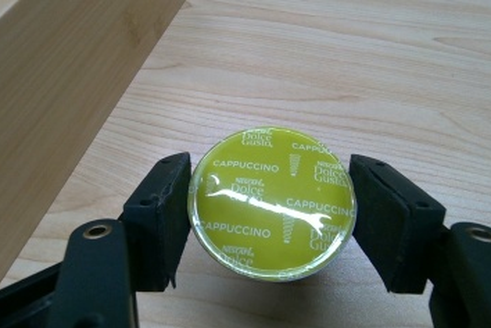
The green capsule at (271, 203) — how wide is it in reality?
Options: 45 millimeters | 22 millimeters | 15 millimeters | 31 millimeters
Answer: 45 millimeters
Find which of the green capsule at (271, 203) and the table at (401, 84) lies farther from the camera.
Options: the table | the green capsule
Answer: the table
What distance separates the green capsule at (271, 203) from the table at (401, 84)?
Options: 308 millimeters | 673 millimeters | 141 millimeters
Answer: 141 millimeters
